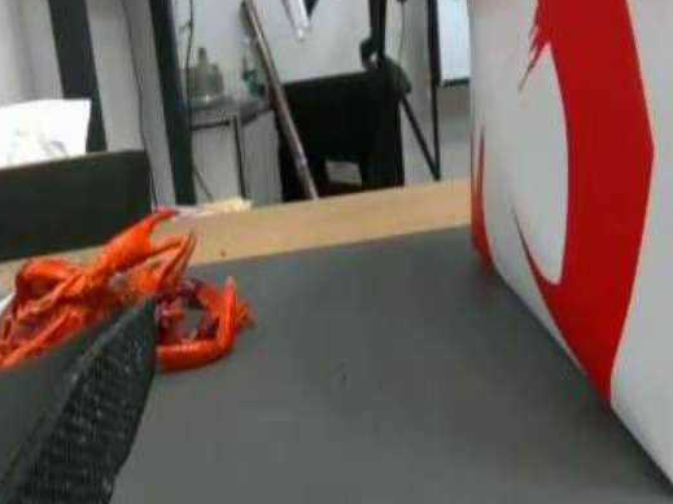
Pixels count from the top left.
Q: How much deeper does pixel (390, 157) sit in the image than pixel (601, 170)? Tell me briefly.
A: Roughly 2112 millimetres farther from the camera.
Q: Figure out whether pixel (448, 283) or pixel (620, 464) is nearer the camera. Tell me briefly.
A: Pixel (620, 464), by the look of it.
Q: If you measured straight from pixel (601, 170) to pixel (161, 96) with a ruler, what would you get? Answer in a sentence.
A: I'd say 1303 millimetres.
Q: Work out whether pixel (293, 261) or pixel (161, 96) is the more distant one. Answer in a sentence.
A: Pixel (161, 96) is further.
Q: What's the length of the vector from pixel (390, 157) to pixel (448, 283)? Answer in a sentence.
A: My estimate is 1931 millimetres.
